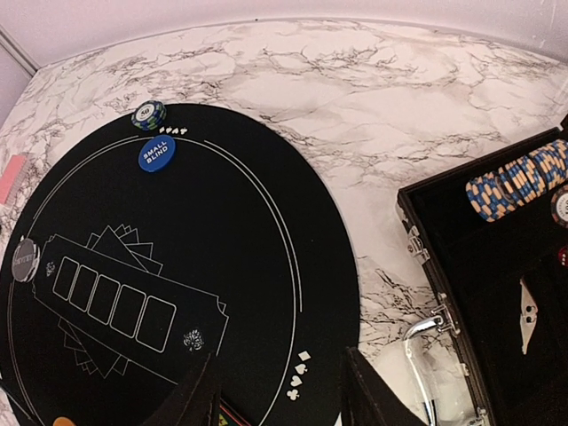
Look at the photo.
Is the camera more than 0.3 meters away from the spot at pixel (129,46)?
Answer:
Yes.
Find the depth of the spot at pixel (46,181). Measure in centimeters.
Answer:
36.5 centimeters.
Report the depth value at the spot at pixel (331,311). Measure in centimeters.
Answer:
22.7 centimeters.
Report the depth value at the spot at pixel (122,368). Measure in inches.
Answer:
9.4 inches.
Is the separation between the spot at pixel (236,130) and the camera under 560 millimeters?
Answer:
Yes.
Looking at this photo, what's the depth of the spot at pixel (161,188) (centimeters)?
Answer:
30.6 centimeters.
